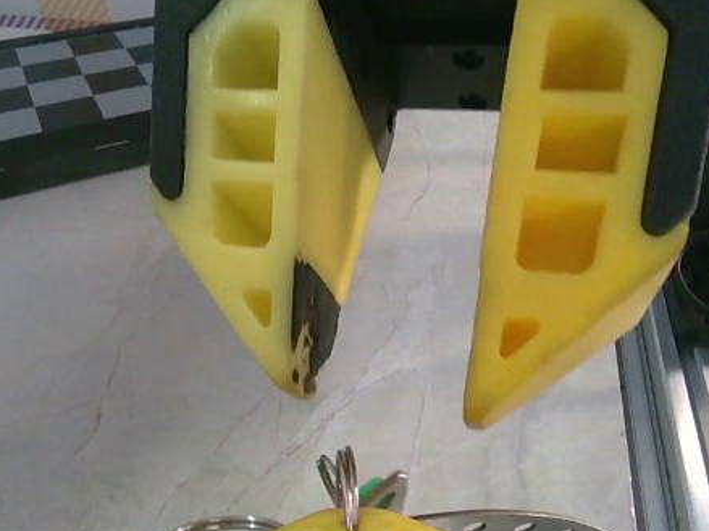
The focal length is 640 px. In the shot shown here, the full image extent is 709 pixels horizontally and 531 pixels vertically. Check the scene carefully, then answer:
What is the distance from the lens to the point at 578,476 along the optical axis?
0.262 m

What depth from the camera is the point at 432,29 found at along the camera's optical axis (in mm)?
132

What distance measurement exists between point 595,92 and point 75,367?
0.951 feet

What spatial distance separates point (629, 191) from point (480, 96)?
2.72 inches

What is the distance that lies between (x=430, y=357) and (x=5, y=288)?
240 millimetres

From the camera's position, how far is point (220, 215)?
0.329 ft

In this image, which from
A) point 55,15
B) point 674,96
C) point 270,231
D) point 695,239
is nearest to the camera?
point 674,96

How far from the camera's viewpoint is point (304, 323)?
100 mm

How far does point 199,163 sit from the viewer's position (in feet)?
0.325

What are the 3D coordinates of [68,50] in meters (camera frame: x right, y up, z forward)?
(-0.230, 0.173, 0.518)

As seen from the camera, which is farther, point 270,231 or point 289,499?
point 289,499

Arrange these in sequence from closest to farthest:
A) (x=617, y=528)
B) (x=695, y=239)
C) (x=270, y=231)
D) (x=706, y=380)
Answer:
1. (x=270, y=231)
2. (x=617, y=528)
3. (x=706, y=380)
4. (x=695, y=239)

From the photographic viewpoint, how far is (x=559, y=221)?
0.286 feet

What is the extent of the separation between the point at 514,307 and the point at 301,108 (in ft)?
0.138

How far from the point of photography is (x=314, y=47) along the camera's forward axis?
0.098 m

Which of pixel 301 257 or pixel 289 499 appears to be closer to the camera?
pixel 301 257

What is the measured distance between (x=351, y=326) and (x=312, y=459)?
8.3cm

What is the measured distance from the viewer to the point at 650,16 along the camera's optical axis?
0.082 meters

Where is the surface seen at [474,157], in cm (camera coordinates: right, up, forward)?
(8.7, 7.8, 47.1)

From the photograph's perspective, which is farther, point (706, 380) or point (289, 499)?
point (706, 380)

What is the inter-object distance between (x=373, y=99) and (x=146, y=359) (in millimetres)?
224

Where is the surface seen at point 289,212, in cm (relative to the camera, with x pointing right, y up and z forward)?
(-1.0, 0.8, 9.5)

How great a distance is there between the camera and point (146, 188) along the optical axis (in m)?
0.434
